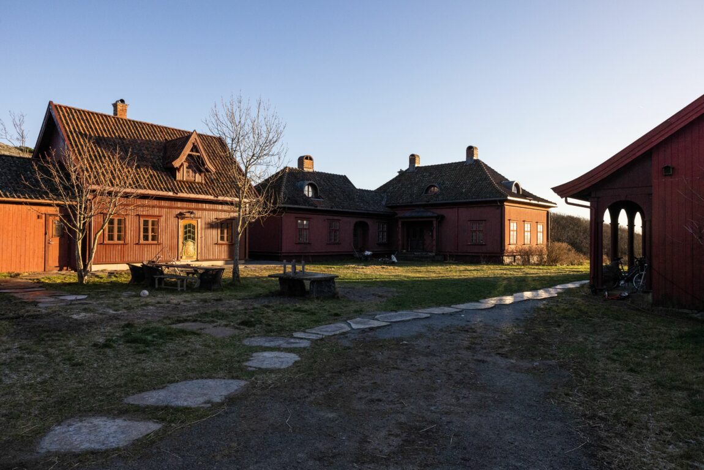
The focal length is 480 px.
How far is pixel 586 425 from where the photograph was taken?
4.00 m

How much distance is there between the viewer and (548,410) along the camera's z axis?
14.3 ft

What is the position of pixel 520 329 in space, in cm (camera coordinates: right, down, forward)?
(289, 162, 824)

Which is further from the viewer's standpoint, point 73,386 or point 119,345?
point 119,345

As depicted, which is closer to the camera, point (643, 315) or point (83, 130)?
point (643, 315)

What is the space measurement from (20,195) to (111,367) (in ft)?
47.1

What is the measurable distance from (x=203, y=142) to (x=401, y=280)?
44.7 ft

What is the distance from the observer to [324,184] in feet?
102

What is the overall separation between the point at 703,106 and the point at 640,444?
858 centimetres

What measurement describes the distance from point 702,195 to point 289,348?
8.75 meters

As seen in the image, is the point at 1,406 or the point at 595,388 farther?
the point at 595,388

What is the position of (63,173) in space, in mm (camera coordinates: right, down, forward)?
(-11293, -2419, 18734)

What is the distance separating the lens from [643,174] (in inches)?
437

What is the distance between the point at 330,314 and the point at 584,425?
5909 millimetres

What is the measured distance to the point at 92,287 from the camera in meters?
13.0

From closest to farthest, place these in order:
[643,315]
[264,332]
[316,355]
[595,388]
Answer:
[595,388] < [316,355] < [264,332] < [643,315]

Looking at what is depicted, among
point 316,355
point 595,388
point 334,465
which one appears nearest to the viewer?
point 334,465

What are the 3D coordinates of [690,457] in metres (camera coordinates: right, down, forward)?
(2.39, 1.57, 3.38)

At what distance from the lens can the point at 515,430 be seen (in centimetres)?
386

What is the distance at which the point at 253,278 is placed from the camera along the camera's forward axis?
1653cm

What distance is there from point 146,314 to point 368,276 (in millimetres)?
10255

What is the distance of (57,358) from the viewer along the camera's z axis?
18.9 feet

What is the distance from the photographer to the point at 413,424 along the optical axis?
3967 mm
